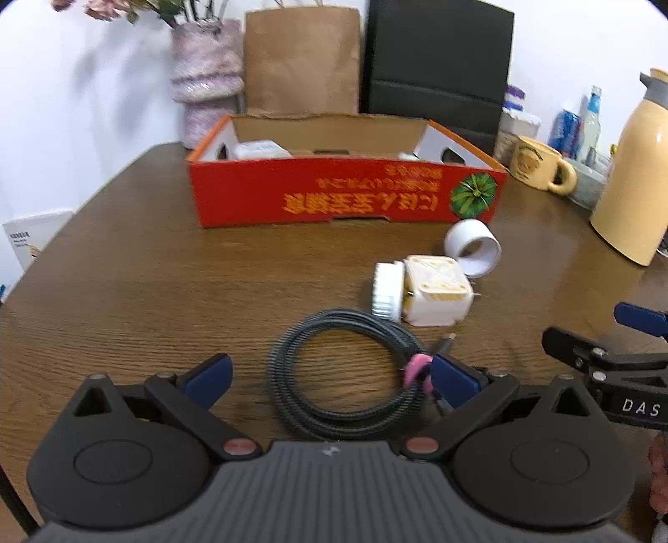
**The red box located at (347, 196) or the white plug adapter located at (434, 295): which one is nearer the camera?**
The white plug adapter is nearer.

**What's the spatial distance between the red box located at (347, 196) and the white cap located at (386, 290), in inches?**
Best guess: 5.2 inches.

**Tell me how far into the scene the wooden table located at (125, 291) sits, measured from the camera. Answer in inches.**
8.6 inches, roughly.

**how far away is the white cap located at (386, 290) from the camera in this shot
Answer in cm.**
It's 18.9 centimetres away.

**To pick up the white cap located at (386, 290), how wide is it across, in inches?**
0.8 inches, roughly.

